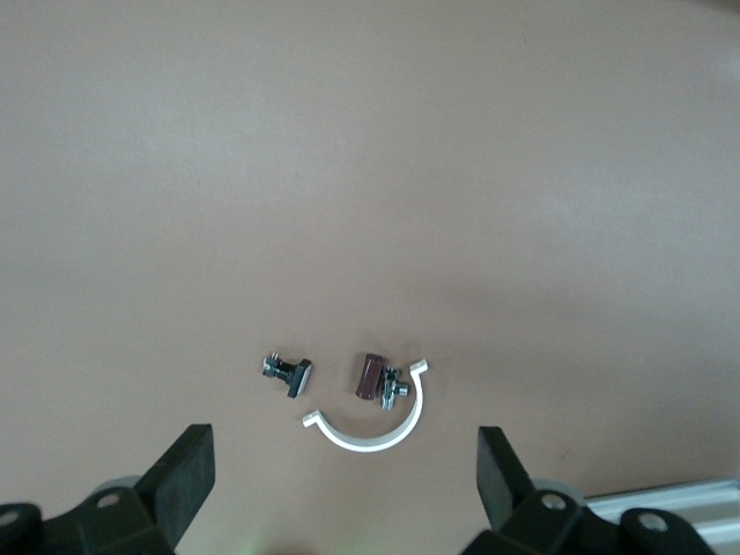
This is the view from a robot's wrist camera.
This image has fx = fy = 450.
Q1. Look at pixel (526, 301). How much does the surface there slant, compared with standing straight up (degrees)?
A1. 90 deg

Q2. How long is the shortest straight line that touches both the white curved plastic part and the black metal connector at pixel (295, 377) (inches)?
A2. 1.5 inches

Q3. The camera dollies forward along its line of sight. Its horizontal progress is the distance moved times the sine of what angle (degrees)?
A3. 8 deg

